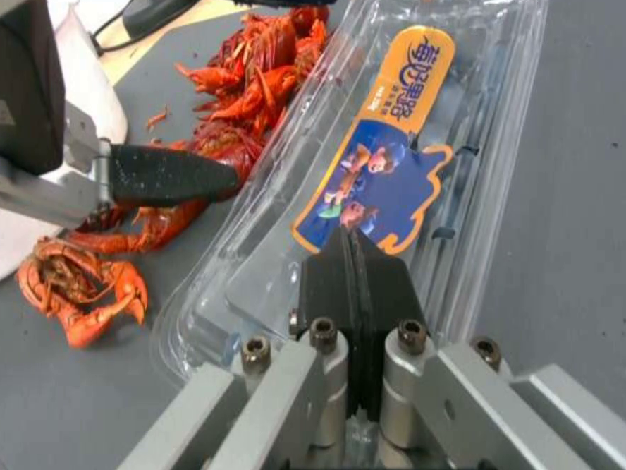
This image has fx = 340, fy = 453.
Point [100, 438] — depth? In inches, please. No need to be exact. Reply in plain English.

From the viewpoint of this photo, point [100, 438] is 6 inches away.

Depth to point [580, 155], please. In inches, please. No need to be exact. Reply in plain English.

The photo places point [580, 155] at a depth of 6 inches.

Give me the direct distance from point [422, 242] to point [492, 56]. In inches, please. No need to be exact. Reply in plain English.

Straight-line distance, point [422, 242] to point [492, 56]: 4 inches.

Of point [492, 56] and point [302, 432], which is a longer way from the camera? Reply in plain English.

Measured from the camera, the farther of point [492, 56] and point [302, 432] is point [492, 56].

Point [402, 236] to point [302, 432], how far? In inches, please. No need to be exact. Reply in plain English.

The distance from point [402, 236] to point [302, 432] is 3 inches.

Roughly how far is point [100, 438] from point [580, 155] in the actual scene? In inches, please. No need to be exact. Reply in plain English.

A string stretched from point [100, 438] to point [580, 155] would measure 10 inches.

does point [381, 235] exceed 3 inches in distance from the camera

yes

